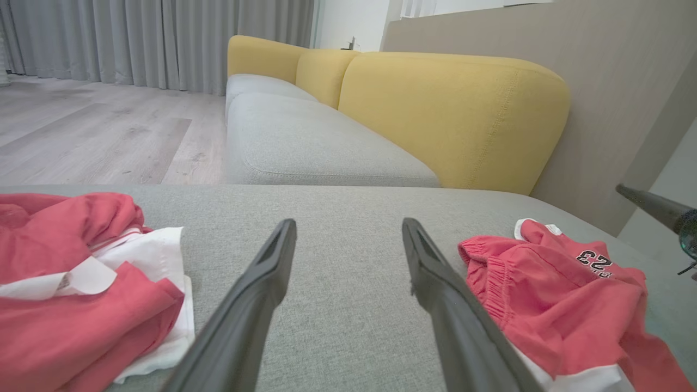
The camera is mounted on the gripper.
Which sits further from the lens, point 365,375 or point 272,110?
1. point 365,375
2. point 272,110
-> 2. point 272,110
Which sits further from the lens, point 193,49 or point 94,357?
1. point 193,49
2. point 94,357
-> 1. point 193,49
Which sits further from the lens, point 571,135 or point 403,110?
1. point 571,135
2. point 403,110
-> 2. point 403,110
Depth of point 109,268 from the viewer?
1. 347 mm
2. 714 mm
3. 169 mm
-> 3. 169 mm
